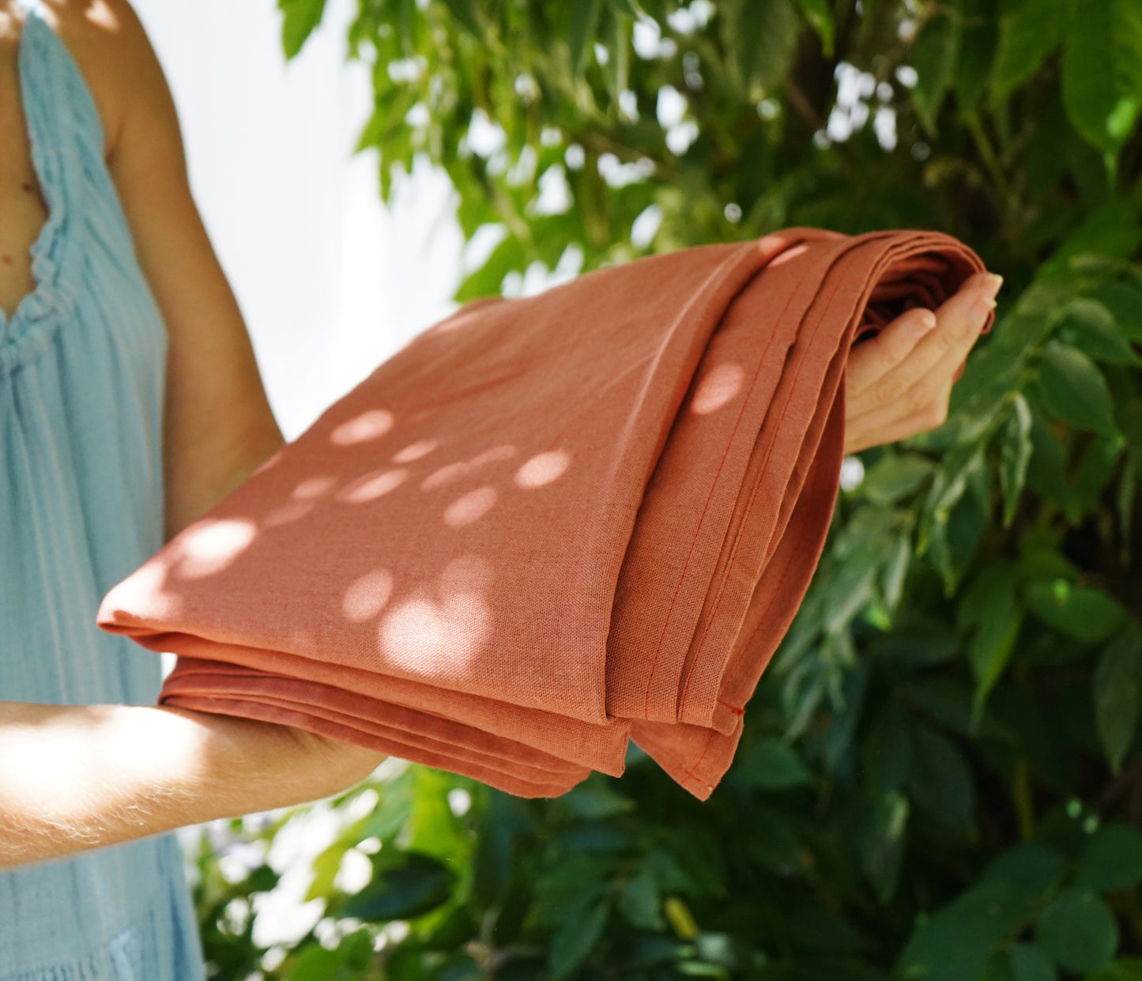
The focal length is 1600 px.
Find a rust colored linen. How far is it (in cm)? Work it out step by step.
Position in the image: (544, 516)
Edges: (161, 701), (977, 269)
Apparent size = √((977 - 161)² + (701 - 269)²) = 923 px
True size ≈ 45.0 cm
Depth = focal length · true size / apparent size = 1600 · 45.0 / 923 = 78.0 cm
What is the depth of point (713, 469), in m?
0.75
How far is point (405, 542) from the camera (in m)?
0.78
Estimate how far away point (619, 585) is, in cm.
72.8
